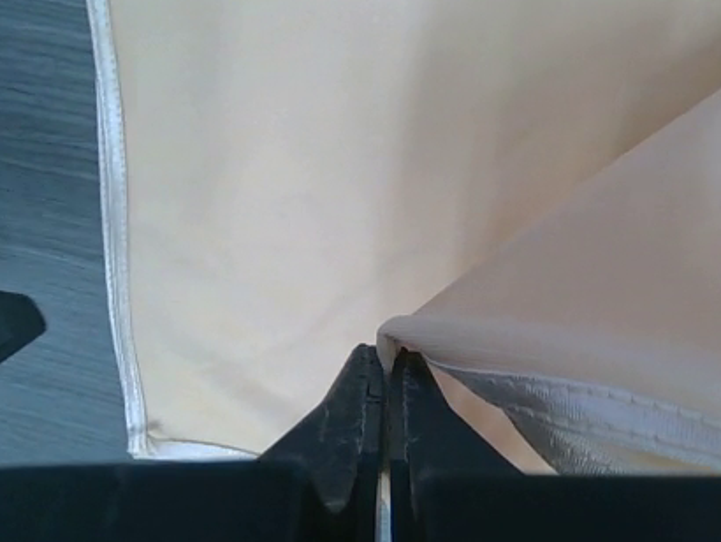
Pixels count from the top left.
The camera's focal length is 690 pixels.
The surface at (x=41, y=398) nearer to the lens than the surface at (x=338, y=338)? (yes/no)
No.
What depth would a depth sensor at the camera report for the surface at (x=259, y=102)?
Roughly 244 millimeters from the viewpoint.
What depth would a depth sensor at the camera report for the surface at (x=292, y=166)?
250 millimeters or so.
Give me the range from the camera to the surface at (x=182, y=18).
Roughly 240 millimeters.
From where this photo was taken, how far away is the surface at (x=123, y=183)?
265 millimeters.
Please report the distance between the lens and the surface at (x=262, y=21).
The camera is 235 millimeters from the surface at (x=262, y=21).
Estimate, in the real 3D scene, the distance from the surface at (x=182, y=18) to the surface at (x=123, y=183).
Just about 65 millimeters.
